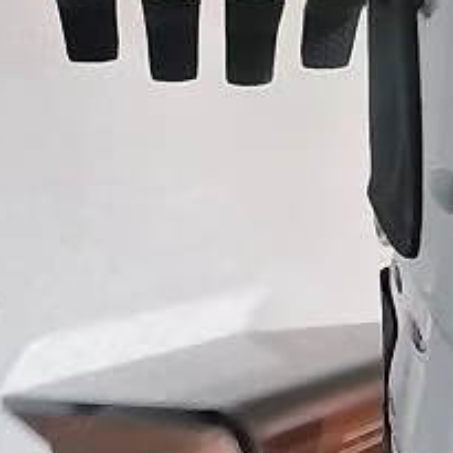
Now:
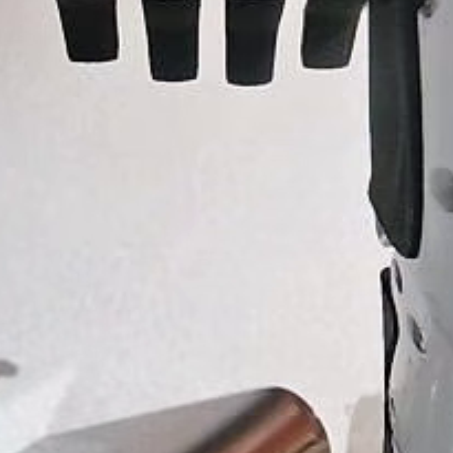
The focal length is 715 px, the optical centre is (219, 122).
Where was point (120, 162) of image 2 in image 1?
[320, 125]
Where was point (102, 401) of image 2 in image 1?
[285, 319]
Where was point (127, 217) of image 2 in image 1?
[320, 173]
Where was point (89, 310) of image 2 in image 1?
[283, 242]
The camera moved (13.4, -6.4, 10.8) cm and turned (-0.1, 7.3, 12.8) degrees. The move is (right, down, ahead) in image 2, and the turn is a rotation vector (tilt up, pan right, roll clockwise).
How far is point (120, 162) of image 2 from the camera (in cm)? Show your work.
Match in image 1: (320, 125)
Lens distortion: small
With the camera's turn undone = (320, 125) rotated by (0.1, -7.3, -12.8) degrees = (227, 112)
Parallax in x = 227 - 120 = 107 px
Pixels from centre = 227 - 219 = 8 px
Depth = (focal length · move right - pixels from centre · move ahead) / parallax = (715 · 13.4 - 8 · 10.8) / 107 = (9581 - 86.4) / 107 = 9494.6 / 107 = 88.7 cm
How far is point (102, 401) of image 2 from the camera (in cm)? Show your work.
Match in image 1: (285, 319)
Lens distortion: small
With the camera's turn undone = (285, 319) rotated by (0.1, -7.3, -12.8) degrees = (236, 307)
Parallax in x = 236 - 102 = 134 px
Pixels from centre = 236 - 219 = 17 px
Depth = (focal length · move right - pixels from centre · move ahead) / parallax = (715 · 13.4 - 17 · 10.8) / 134 = (9581 - 183.6) / 134 = 9397.4 / 134 = 70.1 cm
